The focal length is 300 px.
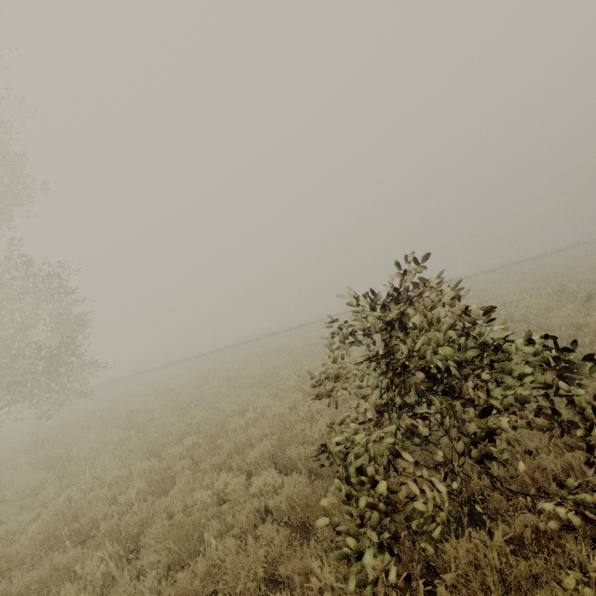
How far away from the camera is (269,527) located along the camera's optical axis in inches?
151

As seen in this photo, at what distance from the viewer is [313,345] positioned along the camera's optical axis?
17.0 m

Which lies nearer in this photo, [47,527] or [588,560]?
[588,560]

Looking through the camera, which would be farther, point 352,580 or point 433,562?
point 433,562

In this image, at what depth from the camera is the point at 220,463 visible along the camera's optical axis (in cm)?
588

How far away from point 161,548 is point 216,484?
1351 millimetres

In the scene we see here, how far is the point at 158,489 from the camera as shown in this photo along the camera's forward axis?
595cm

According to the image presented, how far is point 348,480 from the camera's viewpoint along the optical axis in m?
2.74

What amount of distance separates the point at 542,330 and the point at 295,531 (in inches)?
365

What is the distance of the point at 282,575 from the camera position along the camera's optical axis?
116 inches

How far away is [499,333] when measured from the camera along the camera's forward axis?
30.8ft

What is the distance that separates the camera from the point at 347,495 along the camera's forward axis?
273cm

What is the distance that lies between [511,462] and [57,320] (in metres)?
18.6

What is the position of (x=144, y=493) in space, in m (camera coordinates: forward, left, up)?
(5.89, 3.03, -3.86)

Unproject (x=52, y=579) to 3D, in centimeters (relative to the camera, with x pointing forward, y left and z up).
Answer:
(412, 340, -390)

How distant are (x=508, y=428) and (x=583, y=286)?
13379 mm

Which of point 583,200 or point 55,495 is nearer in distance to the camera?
point 55,495

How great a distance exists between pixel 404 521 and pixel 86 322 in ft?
59.8

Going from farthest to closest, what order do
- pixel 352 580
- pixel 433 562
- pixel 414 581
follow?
pixel 433 562 → pixel 414 581 → pixel 352 580

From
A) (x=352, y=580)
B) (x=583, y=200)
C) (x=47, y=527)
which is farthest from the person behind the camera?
(x=583, y=200)

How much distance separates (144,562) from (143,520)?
3.98ft
